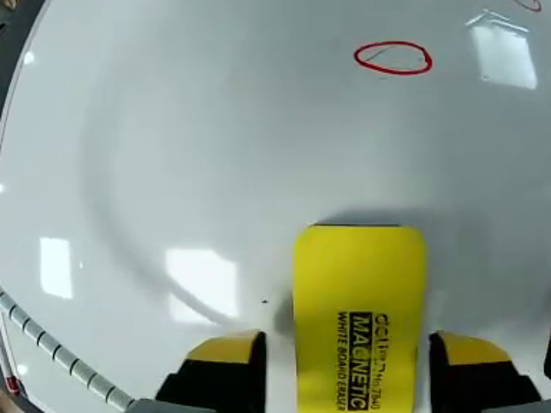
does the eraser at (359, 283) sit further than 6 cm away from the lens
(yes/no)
Yes
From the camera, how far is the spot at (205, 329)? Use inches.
It's roughly 5.6 in from the lens.
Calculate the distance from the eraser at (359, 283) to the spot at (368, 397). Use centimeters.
roughly 5.0 cm
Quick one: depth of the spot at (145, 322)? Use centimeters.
Maybe 15.1 cm.
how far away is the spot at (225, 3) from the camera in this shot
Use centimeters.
That's 15.2 cm.
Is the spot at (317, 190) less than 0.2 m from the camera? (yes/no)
Yes
